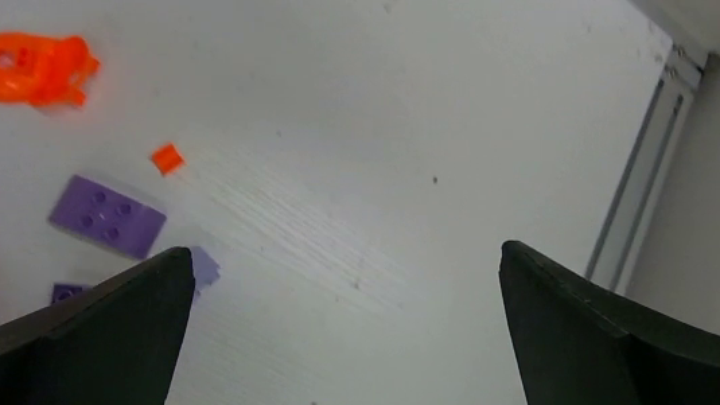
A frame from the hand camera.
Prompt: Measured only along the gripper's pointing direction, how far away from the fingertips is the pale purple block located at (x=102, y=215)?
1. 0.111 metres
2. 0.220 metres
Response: 1

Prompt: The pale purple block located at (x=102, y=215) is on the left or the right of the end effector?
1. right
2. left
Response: 2

